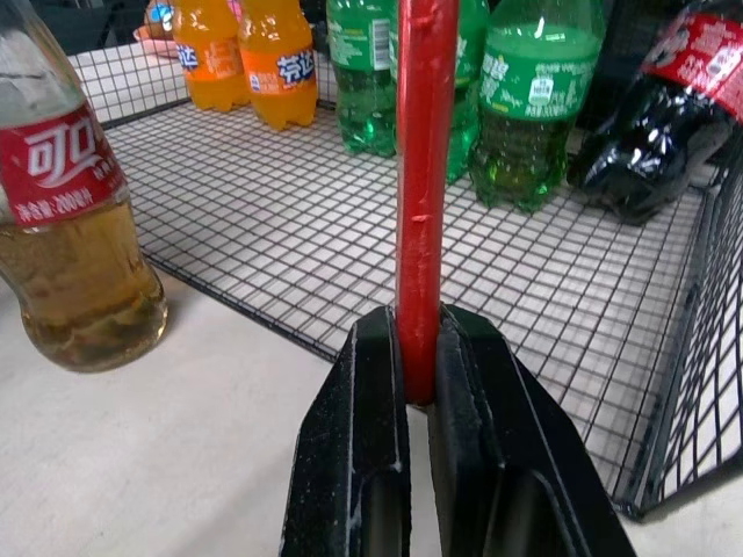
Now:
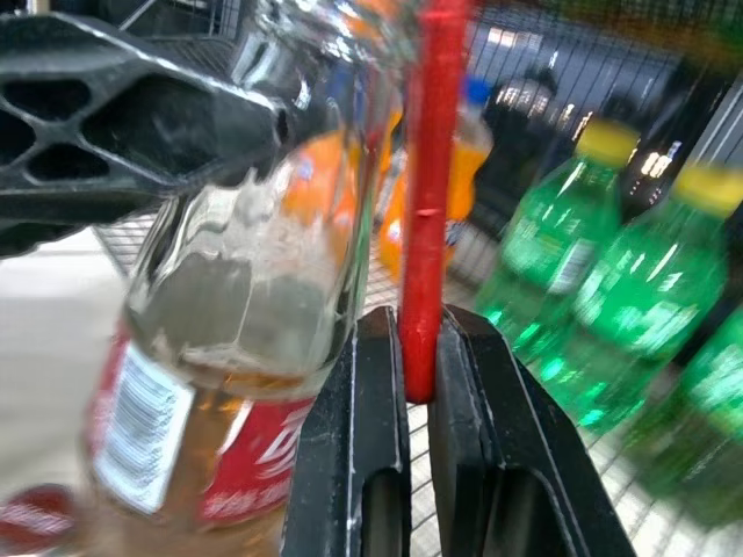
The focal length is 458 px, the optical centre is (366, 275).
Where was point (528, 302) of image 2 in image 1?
[366, 99]
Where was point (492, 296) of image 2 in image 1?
[343, 106]
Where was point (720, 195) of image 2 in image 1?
out of view
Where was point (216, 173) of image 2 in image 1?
out of view
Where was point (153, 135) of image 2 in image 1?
out of view
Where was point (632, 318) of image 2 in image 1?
hidden
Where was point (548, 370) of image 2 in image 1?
hidden
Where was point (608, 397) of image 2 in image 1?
hidden
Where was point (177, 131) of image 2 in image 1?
out of view
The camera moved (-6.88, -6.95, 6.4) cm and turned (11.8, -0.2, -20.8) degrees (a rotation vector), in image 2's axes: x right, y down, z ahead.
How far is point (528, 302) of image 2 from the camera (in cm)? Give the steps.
In image 1: (366, 99)
Lens distortion: small
Without the rotation = (366, 99) rotated by (-11.8, 0.2, 20.8) degrees = (410, 210)
Shift in x = 410 - 528 = -118 px
Pixels from centre = 410 - 366 = 44 px
Depth = (focal length * move right - pixels from centre * move ahead) / shift = (458 * (-6.88) - 44 * 6.4) / (-118) = (-3151.04 - 281.6) / (-118) = -3432.64 / (-118) = 29.1 cm
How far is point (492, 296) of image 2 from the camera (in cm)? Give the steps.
In image 1: (343, 106)
Lens distortion: small
Without the rotation = (343, 106) rotated by (-11.8, 0.2, 20.8) degrees = (388, 208)
Shift in x = 388 - 492 = -104 px
Pixels from centre = 388 - 366 = 22 px
Depth = (focal length * move right - pixels from centre * move ahead) / shift = (458 * (-6.88) - 22 * 6.4) / (-104) = (-3151.04 - 140.8) / (-104) = -3291.84 / (-104) = 31.7 cm
